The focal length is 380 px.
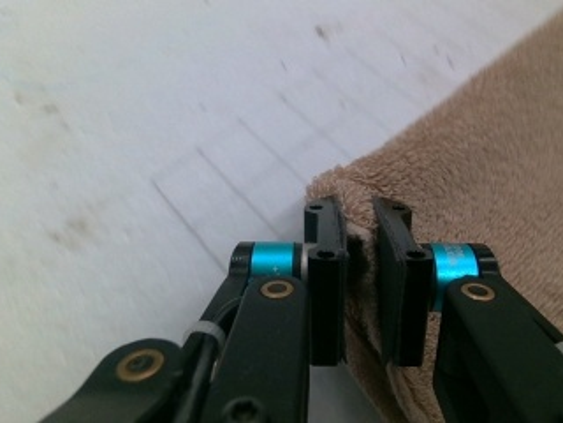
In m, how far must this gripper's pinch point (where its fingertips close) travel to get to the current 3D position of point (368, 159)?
0.03

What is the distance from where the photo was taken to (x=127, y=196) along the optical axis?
133 millimetres

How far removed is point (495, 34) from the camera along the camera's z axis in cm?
16.8

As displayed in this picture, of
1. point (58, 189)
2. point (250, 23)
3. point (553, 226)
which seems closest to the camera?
point (553, 226)

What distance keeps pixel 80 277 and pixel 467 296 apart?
0.357 ft

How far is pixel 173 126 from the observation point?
14.7cm

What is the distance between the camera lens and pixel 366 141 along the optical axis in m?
0.14

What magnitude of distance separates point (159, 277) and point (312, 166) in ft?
0.20

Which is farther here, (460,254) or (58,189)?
(58,189)

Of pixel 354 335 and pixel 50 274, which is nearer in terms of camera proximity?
pixel 354 335

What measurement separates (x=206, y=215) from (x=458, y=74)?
12.0 centimetres

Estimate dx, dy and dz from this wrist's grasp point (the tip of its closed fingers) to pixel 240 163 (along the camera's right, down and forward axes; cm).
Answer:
(-3.5, -2.5, 2.6)

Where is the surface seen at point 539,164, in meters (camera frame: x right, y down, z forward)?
(0.091, -0.017, 0.126)

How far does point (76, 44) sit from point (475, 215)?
172 mm

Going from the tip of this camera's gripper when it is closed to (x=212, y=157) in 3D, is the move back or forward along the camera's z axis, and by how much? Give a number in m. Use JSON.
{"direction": "forward", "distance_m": 0.028}

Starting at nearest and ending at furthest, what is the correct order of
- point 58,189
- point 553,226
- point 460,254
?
1. point 460,254
2. point 553,226
3. point 58,189

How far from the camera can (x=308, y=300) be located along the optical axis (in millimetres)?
69

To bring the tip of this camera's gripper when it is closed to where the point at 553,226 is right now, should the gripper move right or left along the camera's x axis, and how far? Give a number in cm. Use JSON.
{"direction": "right", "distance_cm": 6.2}

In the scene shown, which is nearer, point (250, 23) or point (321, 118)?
point (321, 118)

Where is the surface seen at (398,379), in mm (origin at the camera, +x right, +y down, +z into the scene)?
(25, 37, 81)

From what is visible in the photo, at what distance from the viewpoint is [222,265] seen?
0.397 ft

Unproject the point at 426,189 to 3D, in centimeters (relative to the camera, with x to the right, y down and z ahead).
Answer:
(4.5, -0.7, 11.4)

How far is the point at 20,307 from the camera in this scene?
0.385ft

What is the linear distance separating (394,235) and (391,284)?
0.035 feet

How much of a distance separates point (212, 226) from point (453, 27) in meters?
0.14

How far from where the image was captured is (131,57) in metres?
0.16

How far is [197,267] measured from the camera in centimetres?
12.1
